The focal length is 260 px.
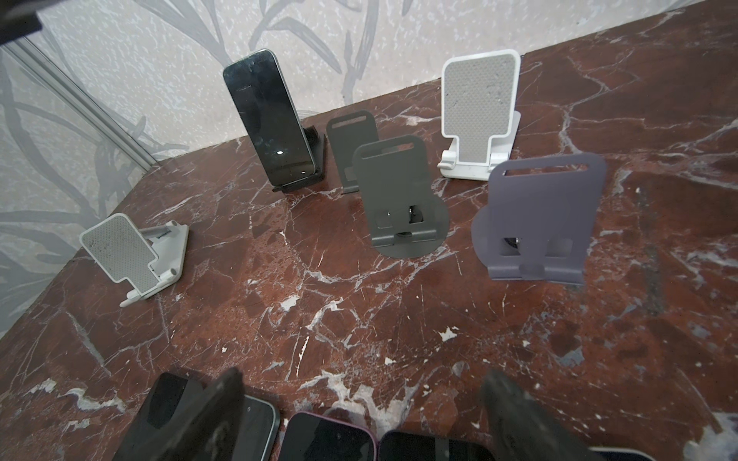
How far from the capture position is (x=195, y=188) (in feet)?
1.670

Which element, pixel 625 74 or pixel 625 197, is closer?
pixel 625 197

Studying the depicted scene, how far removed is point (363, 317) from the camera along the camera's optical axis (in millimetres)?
234

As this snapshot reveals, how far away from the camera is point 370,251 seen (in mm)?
274

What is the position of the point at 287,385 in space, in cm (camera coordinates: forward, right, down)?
(22.2, -6.1, 12.2)

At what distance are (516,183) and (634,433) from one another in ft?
0.468

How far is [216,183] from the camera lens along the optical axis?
489 millimetres

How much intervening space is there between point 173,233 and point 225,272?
150 mm

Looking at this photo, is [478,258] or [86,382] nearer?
[478,258]

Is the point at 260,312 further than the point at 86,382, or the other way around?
the point at 86,382

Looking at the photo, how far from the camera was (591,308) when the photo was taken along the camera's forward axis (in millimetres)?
181

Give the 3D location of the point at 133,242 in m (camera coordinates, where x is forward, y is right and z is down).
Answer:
(0.323, -0.280, 0.012)

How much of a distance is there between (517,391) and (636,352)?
15.0cm

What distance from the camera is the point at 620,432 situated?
0.144 metres

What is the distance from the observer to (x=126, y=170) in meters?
0.684

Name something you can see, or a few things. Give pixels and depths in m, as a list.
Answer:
- phone [267,119]: 0.333 m

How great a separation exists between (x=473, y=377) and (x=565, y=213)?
0.388 ft

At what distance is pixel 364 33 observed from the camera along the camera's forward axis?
1.436 feet
